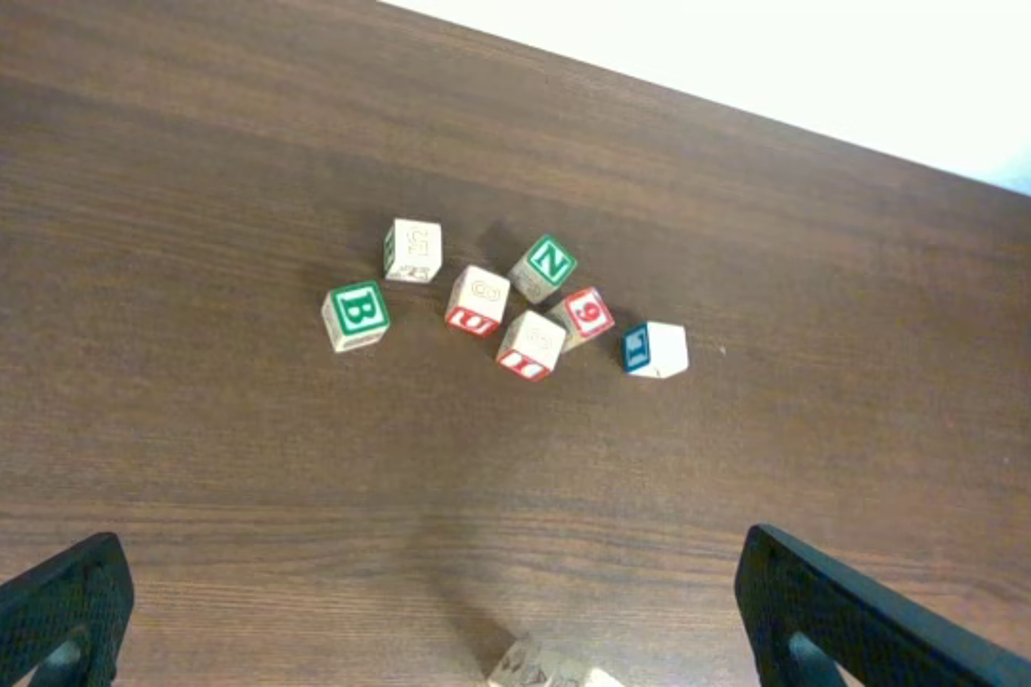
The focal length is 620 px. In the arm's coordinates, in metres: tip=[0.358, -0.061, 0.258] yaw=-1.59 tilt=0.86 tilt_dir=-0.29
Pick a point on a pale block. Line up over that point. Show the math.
Pale block: at (413, 237)
Spot straight below the gripper: (288, 572)
Offset right in the image ≈ 0.056 m
Offset up in the image ≈ 0.198 m
Image right, in the arm's axes = (cos(yaw), sin(yaw)) = (cos(-1.59), sin(-1.59)) = (-0.019, -1.000)
Image up, in the arm's axes = (-sin(yaw), cos(yaw)) = (1.000, -0.019)
Move = offset right × image right + offset up × image up = 0.056 × (-0.019, -1.000) + 0.198 × (1.000, -0.019) = (0.197, -0.060) m
Goal = tip + move = (0.358, -0.061) + (0.197, -0.060) = (0.555, -0.121) m
Length of the move = √(0.197² + (-0.060)²) = 0.206 m
Lined up to begin with (within 0.02 m)? 0.206 ≥ 0.02, so no
